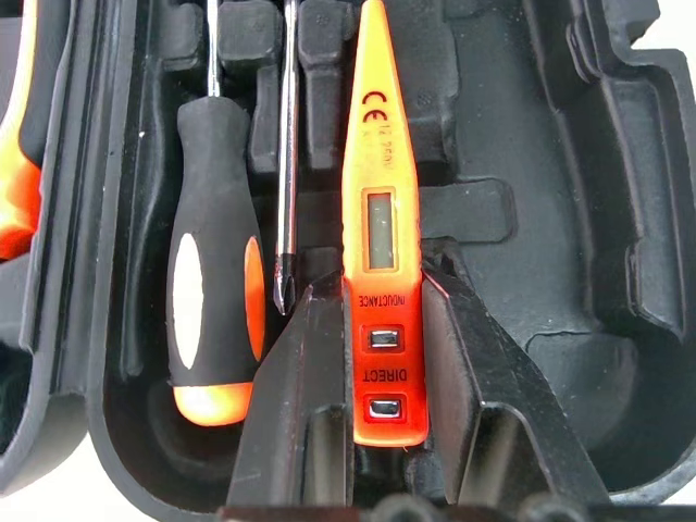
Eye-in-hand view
Query: Looking at this photo, what's the depth of point (467, 257) in inches? Number only.
Result: 4.7
Query: Tell me the distance from the viewpoint to point (200, 36). I need it in inches. Number only.
Result: 4.8
Query: Need the closer of point (451, 353) and point (276, 209) to the camera.
Result: point (451, 353)
Query: Quick one: depth of point (273, 156) in inches? Number only.
Result: 4.5
